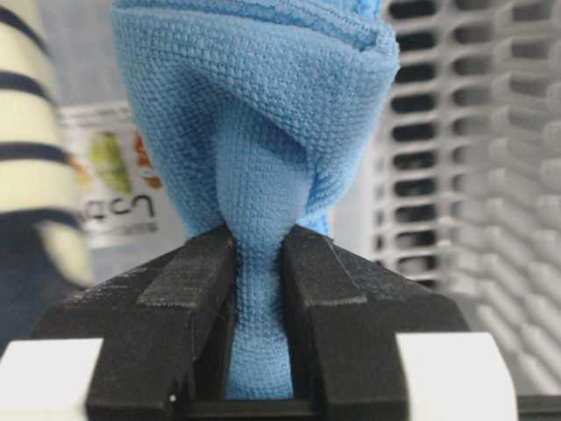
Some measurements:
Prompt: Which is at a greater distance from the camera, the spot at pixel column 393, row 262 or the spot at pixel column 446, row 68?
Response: spot at pixel column 393, row 262

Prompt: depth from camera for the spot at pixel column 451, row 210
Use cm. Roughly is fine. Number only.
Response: 29

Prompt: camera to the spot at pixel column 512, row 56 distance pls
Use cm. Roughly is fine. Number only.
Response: 23

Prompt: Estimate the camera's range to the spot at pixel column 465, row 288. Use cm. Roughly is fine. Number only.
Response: 29

